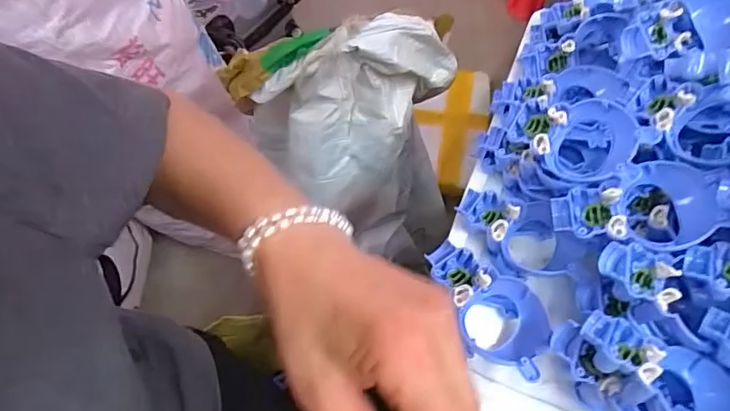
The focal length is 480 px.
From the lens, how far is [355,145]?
63.0 cm

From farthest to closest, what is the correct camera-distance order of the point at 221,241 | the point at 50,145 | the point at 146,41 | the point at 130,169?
the point at 221,241 → the point at 146,41 → the point at 130,169 → the point at 50,145

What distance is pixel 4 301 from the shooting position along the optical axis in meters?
0.20

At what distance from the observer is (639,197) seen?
0.34 metres

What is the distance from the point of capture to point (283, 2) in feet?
4.70

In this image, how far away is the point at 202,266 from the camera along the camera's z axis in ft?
3.67

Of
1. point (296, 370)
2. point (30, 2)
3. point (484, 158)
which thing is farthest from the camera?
point (30, 2)

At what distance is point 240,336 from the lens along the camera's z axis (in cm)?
62.8

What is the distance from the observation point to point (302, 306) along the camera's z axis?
0.21 metres

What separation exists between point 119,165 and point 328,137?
0.35 m

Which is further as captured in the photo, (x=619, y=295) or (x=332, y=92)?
(x=332, y=92)

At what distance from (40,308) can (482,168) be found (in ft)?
1.03

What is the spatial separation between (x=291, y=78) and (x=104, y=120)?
287mm

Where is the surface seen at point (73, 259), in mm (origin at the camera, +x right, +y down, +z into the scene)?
(-141, 26, 232)

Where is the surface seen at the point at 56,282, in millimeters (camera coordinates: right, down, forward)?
(-142, 36, 221)

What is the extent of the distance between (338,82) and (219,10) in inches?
34.78

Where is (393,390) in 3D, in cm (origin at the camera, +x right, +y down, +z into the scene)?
(1.1, 7.1, 18.5)

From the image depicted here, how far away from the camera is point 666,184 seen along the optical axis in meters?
0.32

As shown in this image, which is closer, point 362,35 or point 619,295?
point 619,295

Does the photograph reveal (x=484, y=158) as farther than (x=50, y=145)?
Yes

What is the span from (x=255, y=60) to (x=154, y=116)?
26.2 cm

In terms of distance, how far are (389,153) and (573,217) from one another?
0.34 meters

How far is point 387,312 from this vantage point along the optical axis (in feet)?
0.64
